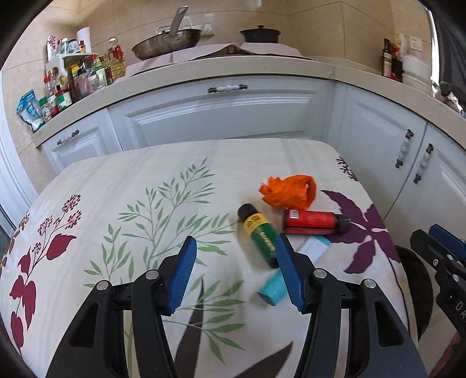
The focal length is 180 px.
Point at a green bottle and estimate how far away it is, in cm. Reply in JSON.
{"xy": [256, 225], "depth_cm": 16.0}
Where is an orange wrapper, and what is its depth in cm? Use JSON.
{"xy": [295, 192], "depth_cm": 17.1}
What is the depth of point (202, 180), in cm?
25.1
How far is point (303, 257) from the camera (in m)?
0.09
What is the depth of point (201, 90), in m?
0.47
